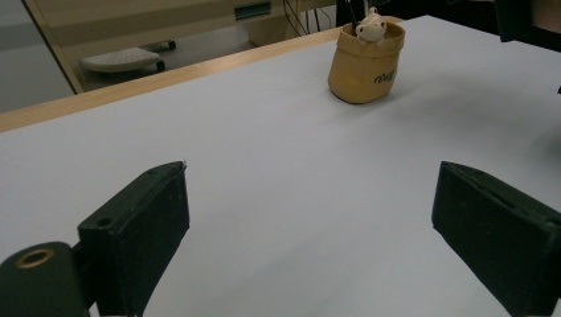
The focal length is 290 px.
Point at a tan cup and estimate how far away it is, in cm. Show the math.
Location: (363, 71)
Edges: (335, 54), (396, 69)
Size in the image = √((396 − 335)² + (69 − 54)²) = 63 px
Actual size ≈ 7.3 cm
Depth = focal length × actual size ÷ size in the image = 290 × 7.3 ÷ 63 = 33.6 cm
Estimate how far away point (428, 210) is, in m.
0.23
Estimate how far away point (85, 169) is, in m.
0.27
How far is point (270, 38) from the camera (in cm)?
187.1
